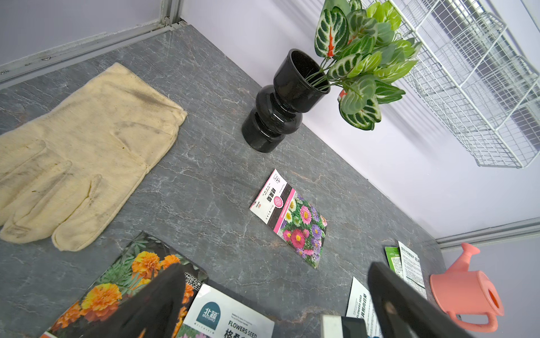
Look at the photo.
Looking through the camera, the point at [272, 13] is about 46.5 centimeters away.
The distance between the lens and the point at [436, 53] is 40.6 centimeters.
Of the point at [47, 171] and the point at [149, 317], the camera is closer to the point at [149, 317].
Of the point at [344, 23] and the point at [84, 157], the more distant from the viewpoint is the point at [344, 23].
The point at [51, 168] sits 21.5 centimeters from the camera.
